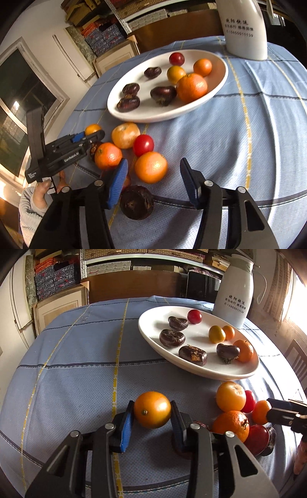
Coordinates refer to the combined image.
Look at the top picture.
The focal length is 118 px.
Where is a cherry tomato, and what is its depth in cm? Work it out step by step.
Pixel: (143, 145)
Edge pixels: (132, 149), (153, 139)
Size in the image = sqrt((153 - 132)^2 + (149 - 139)^2) = 23 px
Actual size: about 3.0 cm
Distance = focal length * actual size / size in the image = 118 * 3.0 / 23 = 15.4 cm
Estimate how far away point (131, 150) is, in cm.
18.0
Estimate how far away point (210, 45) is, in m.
0.300
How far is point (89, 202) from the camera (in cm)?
5.4
